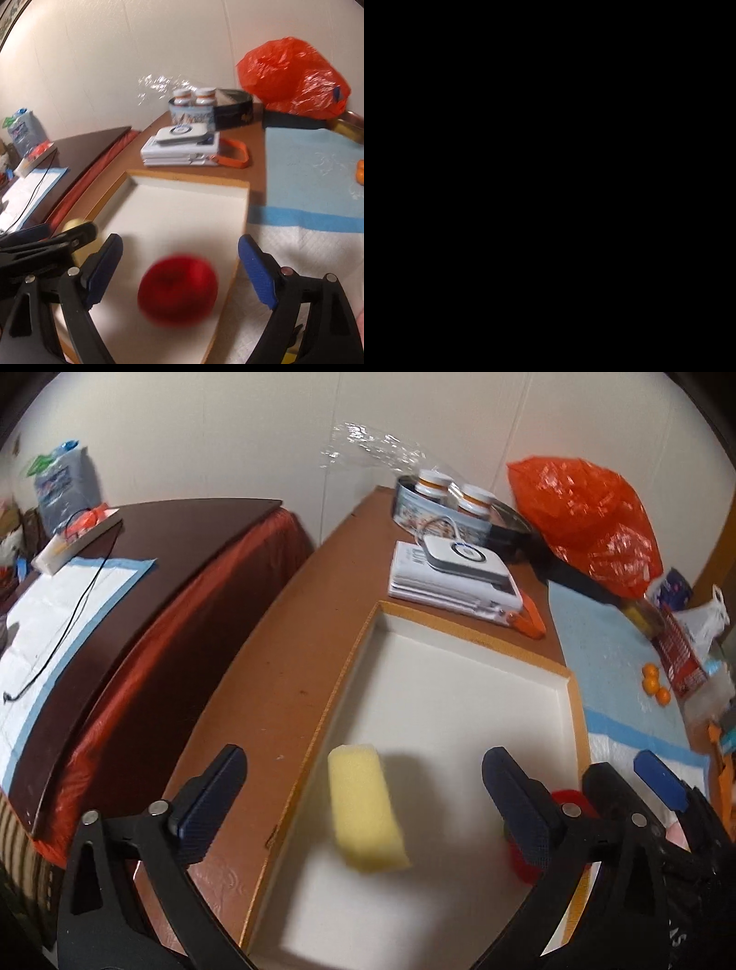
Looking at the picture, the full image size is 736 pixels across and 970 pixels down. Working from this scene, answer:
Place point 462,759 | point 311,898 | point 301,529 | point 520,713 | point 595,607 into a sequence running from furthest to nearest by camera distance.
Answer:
point 301,529 > point 595,607 > point 520,713 > point 462,759 > point 311,898

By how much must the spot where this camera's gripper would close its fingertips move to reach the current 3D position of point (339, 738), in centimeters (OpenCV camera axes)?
(-1.7, 0.9, 5.8)

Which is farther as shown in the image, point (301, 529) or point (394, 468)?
point (301, 529)

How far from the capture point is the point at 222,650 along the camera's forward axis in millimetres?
491

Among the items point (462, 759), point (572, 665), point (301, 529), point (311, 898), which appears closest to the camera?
point (311, 898)

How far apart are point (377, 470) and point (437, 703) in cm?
59.4

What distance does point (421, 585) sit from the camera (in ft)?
0.902

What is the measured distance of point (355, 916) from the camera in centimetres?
11.9

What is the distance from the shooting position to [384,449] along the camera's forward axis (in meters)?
0.430

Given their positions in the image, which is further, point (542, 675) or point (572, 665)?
point (572, 665)

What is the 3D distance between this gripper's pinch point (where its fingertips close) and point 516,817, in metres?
0.076

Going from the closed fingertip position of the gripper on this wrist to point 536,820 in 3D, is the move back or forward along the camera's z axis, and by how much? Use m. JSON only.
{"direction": "back", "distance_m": 0.067}

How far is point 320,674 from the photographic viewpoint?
0.221m

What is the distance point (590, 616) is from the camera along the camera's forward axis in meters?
0.361

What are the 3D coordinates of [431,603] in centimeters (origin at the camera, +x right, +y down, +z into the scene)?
(7.0, -7.5, 28.9)

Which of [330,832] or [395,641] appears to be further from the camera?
[395,641]

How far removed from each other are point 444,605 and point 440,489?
0.750 ft

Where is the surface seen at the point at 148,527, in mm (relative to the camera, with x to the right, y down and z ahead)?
(-565, -381, 503)

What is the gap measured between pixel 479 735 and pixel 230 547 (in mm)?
529

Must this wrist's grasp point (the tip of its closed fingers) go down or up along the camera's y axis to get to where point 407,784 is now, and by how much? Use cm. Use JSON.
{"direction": "down", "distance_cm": 3.9}

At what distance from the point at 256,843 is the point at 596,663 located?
438mm

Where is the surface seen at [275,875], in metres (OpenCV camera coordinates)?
(-0.051, 0.115, 0.125)

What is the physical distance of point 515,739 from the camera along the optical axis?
208 mm

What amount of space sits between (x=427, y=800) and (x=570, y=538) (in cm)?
47.3

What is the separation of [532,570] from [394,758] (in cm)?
44.1

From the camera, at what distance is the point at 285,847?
0.139 m

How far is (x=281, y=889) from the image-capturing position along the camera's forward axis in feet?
0.402
